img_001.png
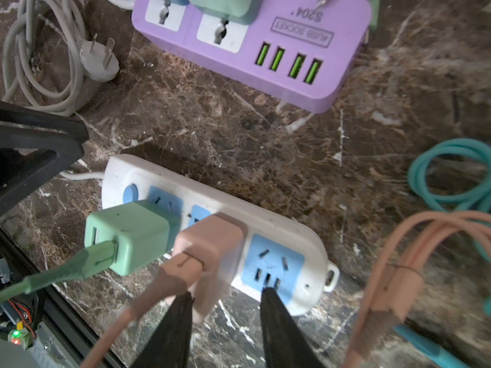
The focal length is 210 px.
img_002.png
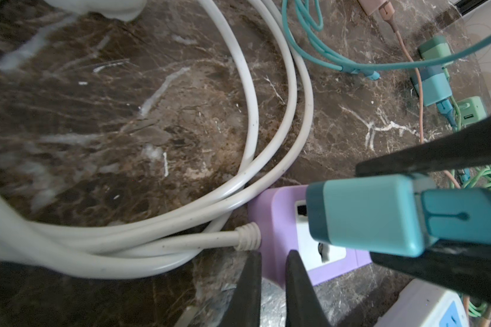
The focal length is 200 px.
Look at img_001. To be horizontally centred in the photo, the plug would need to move right.
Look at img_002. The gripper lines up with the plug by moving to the right.
